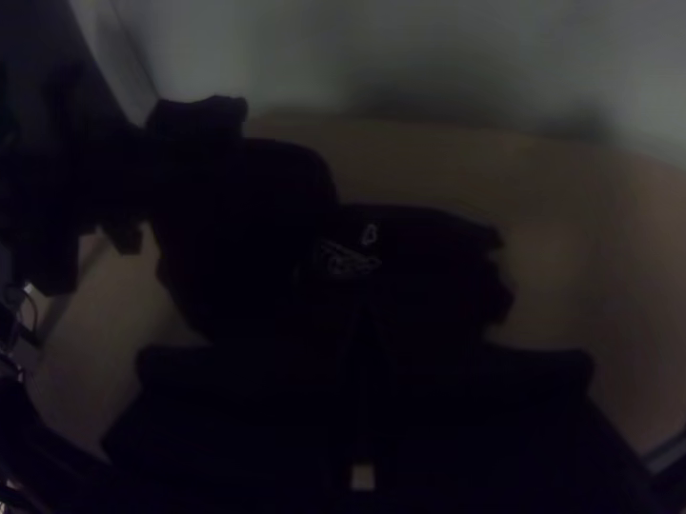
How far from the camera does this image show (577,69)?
33.0cm

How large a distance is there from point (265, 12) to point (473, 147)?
0.504 meters

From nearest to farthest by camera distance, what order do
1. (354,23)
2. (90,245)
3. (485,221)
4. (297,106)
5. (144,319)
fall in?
1. (485,221)
2. (144,319)
3. (354,23)
4. (90,245)
5. (297,106)

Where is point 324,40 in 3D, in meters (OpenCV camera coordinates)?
(-0.042, -0.404, 0.518)

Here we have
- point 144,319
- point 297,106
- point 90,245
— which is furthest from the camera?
point 297,106

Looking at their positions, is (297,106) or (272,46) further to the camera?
(297,106)

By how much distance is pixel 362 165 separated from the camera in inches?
16.59

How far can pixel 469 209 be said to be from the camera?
12.80 inches

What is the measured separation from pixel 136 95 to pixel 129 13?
46.8 cm

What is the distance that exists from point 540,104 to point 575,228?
274 millimetres

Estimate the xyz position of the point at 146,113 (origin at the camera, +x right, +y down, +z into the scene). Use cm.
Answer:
(-91.0, -61.2, 118.3)

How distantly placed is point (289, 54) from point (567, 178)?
578 millimetres

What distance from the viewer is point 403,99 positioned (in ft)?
1.800

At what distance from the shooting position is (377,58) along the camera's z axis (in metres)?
0.501

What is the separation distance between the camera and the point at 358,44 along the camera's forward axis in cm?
49.5

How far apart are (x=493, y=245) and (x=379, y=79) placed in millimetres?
424

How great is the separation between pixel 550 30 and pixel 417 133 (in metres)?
0.263

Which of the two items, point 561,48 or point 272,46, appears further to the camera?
point 272,46

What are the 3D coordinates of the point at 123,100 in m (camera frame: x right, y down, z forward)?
(-1.138, -0.740, 1.239)

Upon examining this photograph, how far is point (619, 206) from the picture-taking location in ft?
0.853

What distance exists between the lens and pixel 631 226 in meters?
0.242

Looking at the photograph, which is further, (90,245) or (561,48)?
(90,245)

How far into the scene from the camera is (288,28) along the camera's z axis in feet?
1.729
